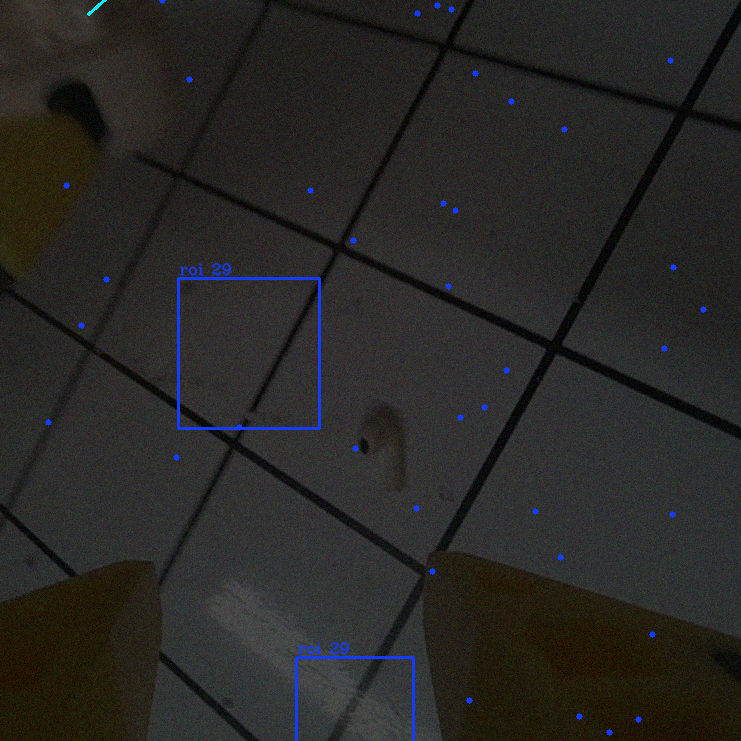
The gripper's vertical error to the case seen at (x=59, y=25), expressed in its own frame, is 7.2cm up.
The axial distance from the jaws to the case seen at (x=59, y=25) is 11.2cm.
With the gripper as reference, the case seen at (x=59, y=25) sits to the left.
